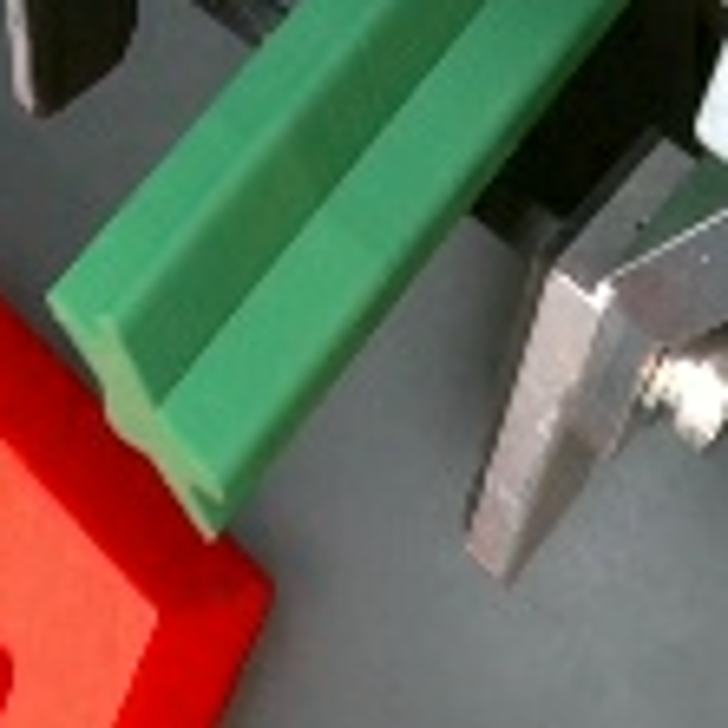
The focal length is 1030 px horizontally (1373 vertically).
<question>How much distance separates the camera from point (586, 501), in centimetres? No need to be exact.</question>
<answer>approximately 22cm</answer>
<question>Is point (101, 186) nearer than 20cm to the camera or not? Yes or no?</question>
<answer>no</answer>
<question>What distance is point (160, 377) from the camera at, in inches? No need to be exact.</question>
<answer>approximately 5in</answer>
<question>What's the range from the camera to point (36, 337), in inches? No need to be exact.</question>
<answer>approximately 11in</answer>
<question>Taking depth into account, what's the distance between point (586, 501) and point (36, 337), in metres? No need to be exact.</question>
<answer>approximately 0.15m</answer>
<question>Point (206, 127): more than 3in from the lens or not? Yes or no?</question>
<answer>yes</answer>
